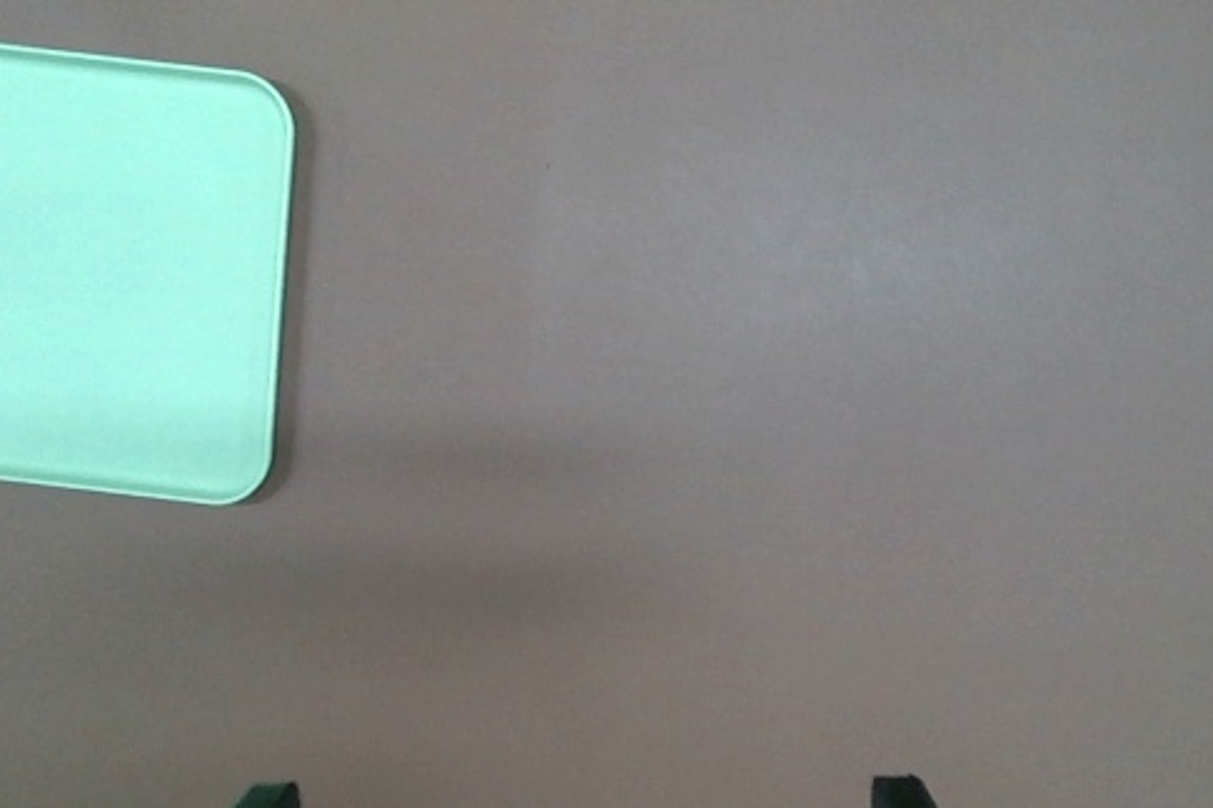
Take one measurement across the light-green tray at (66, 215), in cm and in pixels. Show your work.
Physical size ≈ 26.7 cm
Opposite edges: (32, 483), (81, 57)
Size in the image = √((81 - 32)² + (483 - 57)²) = 429 px
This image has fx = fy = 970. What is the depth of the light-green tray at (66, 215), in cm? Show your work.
Distance = focal length × physical size / size in the image = 970 × 26.7 / 429 = 60.4 cm
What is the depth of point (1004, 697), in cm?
62.0
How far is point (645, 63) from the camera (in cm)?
57.9
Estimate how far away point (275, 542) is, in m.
0.617
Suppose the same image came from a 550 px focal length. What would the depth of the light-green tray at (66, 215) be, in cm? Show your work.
Distance = focal length × physical size / size in the image = 550 × 26.7 / 429 = 34.2 cm
